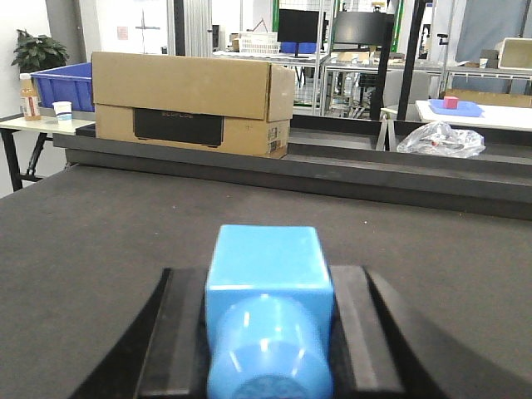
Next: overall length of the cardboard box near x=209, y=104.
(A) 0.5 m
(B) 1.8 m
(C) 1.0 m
A
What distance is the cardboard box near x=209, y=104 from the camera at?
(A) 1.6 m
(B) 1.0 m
B
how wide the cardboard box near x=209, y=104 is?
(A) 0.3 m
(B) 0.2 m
B
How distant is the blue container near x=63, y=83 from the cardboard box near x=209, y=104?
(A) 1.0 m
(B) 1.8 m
A
